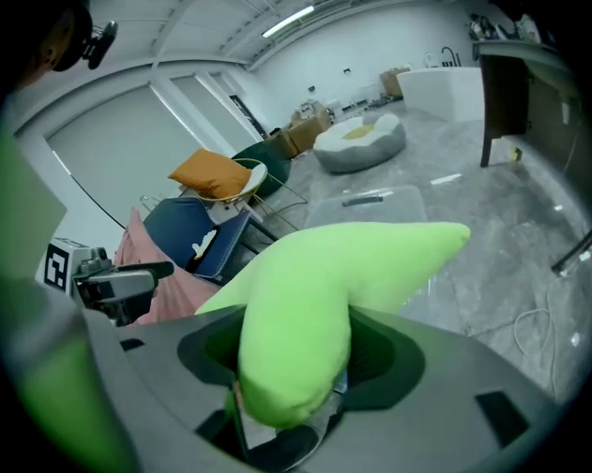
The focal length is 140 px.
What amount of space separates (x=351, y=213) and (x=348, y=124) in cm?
141.5

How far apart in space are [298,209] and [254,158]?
767 millimetres

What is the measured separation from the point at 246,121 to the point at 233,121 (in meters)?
0.263

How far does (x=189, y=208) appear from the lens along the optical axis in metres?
0.764

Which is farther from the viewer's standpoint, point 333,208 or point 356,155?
point 356,155

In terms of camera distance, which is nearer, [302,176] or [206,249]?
[206,249]

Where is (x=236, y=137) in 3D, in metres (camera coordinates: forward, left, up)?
(2.104, 1.046, 1.753)

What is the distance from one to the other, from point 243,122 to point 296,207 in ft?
7.480

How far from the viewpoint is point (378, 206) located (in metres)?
0.501

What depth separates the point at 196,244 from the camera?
77.0cm

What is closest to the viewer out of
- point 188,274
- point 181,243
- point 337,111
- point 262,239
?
point 188,274

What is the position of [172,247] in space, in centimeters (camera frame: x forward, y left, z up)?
(66.2, 70.8, -6.3)

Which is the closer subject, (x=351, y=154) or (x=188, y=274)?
(x=188, y=274)

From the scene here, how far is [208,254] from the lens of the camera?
682 millimetres

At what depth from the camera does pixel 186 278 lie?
1.432 feet

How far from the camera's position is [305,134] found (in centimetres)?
202.4

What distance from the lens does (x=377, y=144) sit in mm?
893

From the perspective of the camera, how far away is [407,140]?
968 mm

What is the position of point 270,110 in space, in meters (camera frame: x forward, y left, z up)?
(2.806, 0.640, 3.140)

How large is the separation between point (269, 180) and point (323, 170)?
0.693 meters

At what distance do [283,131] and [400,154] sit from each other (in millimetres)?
1863

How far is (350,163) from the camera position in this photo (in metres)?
1.044

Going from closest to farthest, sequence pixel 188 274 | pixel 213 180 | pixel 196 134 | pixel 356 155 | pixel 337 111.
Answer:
pixel 188 274 → pixel 213 180 → pixel 356 155 → pixel 196 134 → pixel 337 111
